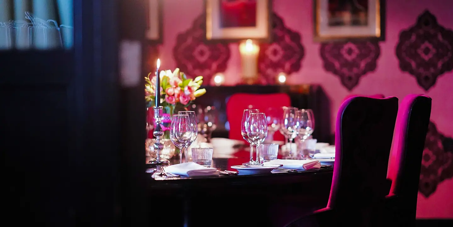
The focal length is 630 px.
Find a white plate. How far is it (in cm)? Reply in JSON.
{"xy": [254, 169], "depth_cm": 219.8}
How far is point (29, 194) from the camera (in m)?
1.613
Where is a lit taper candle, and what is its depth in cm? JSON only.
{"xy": [157, 84], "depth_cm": 258.1}
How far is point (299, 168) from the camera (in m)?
2.283
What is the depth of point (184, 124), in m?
2.387
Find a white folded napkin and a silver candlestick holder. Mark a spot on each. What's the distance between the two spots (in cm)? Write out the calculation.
White folded napkin: pixel (296, 164), depth ≈ 230.0 cm
Silver candlestick holder: pixel (158, 136), depth ≈ 260.2 cm
Difference across the image ≈ 54.2 cm
Depth difference = 260.2 - 230.0 = 30.2 cm
Total distance = √(difference across the image² + depth difference²) = √(54.2² + 30.2²) = 62.0 cm
